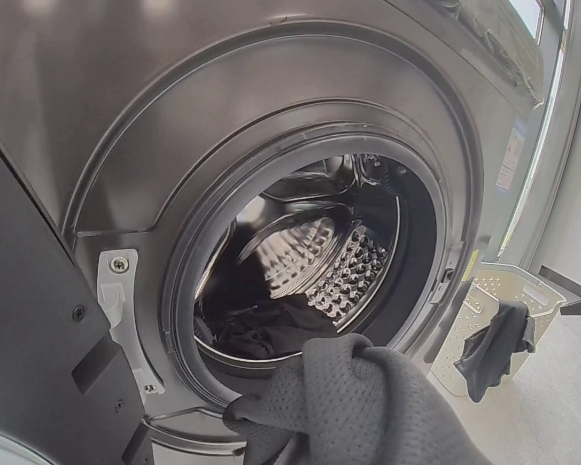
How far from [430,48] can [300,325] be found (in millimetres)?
356

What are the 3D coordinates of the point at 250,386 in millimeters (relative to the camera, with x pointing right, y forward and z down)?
(-51, 299, 178)

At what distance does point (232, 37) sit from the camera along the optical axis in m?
0.136

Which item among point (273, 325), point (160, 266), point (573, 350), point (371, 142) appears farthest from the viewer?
point (573, 350)

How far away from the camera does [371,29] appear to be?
6.42 inches

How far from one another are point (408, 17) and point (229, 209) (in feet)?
0.621

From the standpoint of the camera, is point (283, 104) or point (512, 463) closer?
point (283, 104)

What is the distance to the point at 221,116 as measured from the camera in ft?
0.511

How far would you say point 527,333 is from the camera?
1.559ft

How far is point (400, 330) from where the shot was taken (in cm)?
34.3

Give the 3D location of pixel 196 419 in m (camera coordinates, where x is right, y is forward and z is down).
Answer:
(-0.100, 0.240, 0.183)

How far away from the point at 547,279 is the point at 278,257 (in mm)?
2343

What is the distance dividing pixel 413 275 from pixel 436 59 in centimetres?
26.3

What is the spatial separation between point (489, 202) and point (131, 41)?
416 mm

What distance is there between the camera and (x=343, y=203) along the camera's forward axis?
59.8 centimetres

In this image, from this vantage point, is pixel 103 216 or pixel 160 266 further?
pixel 160 266

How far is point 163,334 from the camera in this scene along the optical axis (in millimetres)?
186

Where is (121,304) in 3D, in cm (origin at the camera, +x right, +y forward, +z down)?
(-10.3, 15.4, 4.1)

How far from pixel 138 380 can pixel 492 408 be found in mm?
917

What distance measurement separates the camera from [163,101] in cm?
13.7

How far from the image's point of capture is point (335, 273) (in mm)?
617

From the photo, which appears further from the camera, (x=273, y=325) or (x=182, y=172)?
(x=273, y=325)

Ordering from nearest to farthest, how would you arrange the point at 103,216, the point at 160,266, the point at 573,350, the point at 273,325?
the point at 103,216 < the point at 160,266 < the point at 273,325 < the point at 573,350
